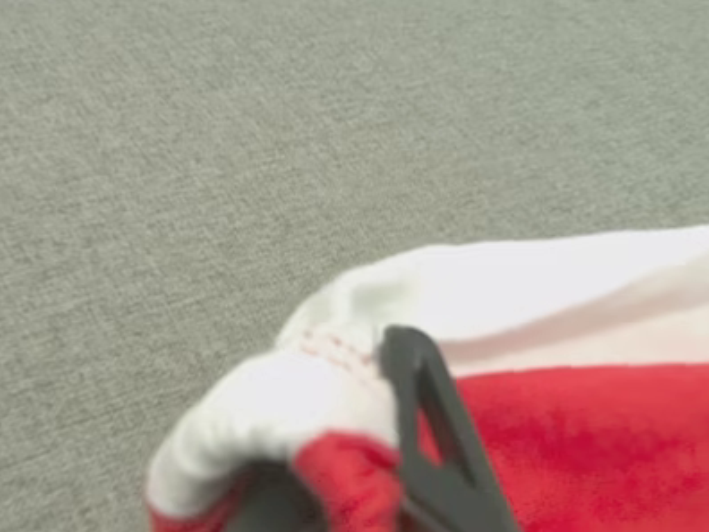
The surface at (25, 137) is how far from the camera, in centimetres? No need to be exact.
About 20 centimetres.
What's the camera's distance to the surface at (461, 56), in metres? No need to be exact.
About 0.28 metres.
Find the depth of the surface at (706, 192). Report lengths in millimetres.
About 255 millimetres.
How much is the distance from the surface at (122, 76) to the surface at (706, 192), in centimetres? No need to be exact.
About 17 centimetres.
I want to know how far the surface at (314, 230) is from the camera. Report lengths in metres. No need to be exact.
About 0.20 metres.
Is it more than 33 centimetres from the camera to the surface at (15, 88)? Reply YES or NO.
NO.
